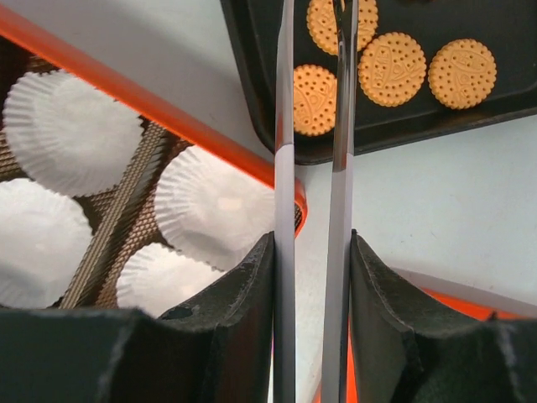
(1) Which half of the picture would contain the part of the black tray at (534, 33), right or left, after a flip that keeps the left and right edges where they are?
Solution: right
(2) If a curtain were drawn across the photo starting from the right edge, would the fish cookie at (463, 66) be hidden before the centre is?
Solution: yes
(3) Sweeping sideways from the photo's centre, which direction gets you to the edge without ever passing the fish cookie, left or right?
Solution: left
